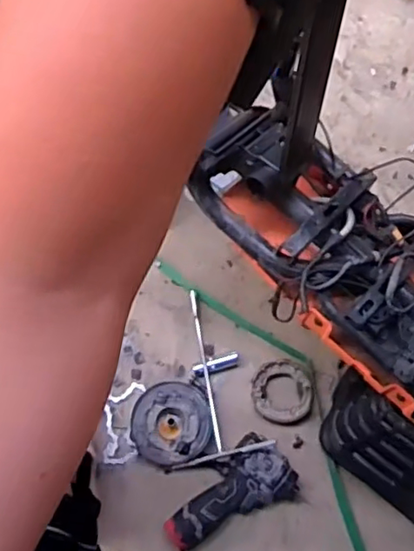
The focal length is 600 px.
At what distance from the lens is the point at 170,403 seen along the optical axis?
0.995 m

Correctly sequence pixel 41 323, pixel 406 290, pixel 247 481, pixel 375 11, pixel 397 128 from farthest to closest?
pixel 375 11, pixel 397 128, pixel 247 481, pixel 406 290, pixel 41 323

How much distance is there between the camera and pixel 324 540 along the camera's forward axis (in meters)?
0.961

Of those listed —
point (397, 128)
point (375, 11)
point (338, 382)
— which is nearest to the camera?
point (338, 382)

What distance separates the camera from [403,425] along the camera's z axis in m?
0.809

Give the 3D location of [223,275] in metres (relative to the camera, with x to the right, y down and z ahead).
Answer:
(0.032, 0.001, 1.131)

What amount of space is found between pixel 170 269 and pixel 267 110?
0.364 meters

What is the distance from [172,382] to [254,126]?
1.453 feet

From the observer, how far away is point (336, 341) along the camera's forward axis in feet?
2.707

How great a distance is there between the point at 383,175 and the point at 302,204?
0.426m

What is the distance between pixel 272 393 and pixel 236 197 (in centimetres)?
34.0

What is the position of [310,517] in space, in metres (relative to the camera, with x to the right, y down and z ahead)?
(0.165, 0.389, 0.968)

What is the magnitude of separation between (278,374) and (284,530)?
24.8 cm

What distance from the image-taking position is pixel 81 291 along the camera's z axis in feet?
0.622

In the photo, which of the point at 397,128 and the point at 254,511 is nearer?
the point at 254,511

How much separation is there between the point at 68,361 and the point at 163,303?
35.62 inches

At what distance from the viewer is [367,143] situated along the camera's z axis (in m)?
1.257

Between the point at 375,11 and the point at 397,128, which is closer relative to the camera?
the point at 397,128

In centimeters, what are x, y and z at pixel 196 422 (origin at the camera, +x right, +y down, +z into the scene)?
(-1.8, 24.1, 98.5)

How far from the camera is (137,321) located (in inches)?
42.23

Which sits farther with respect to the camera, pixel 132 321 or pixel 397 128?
pixel 397 128

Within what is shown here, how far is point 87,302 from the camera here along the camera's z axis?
0.636 feet

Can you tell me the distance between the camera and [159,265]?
1114 mm
